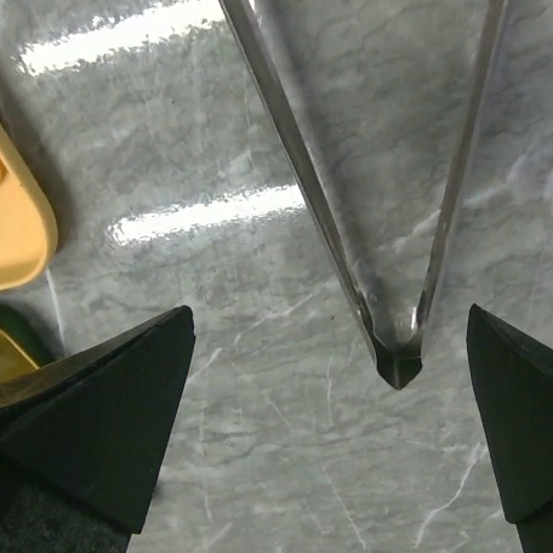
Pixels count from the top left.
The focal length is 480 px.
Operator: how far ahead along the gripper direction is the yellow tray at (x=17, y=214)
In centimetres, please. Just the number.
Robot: 6.5
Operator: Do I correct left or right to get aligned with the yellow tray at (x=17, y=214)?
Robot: left
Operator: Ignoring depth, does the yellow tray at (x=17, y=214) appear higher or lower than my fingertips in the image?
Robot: higher
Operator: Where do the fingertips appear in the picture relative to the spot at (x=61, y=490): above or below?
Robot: above
